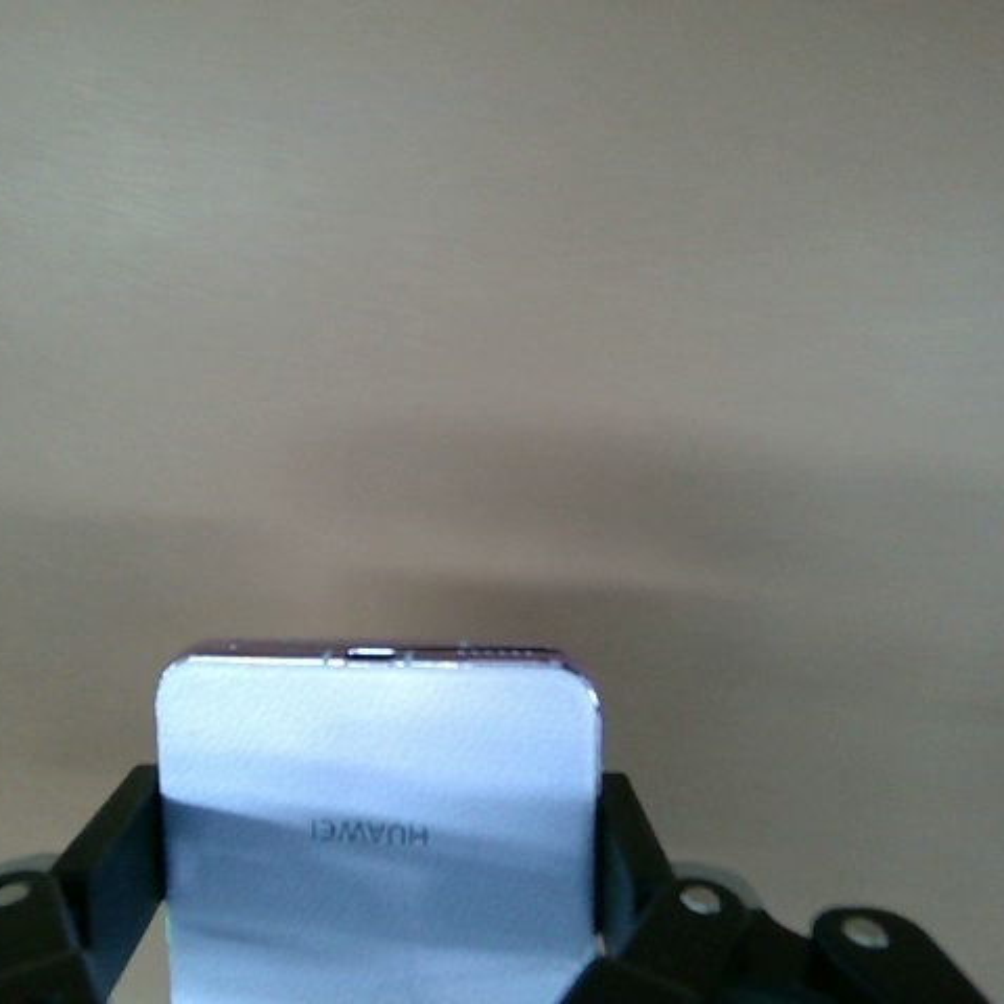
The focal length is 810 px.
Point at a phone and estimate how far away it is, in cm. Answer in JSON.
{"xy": [379, 806], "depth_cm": 13.4}
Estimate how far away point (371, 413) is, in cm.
25.7
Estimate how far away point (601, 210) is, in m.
0.245
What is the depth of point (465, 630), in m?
0.269
